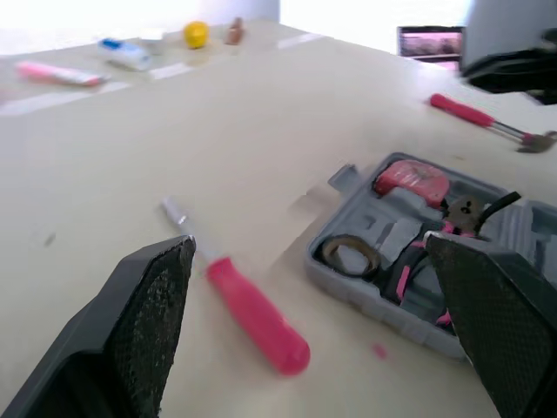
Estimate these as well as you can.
How far into the scene is pixel (336, 232), counting from the camera? Give it in m. Digits only.
=> 0.242
camera to pixel (489, 187) distance pls
Give it in m. Digits only.
=> 0.306
What depth does the camera see pixel (272, 236) at? Give it in m. Digits only.
=> 0.242
From pixel (409, 224), how far is pixel (209, 47)? Give it in m. Digits only.
=> 0.549
distance camera pixel (57, 246)
Give it in m. Digits only.
=> 0.224
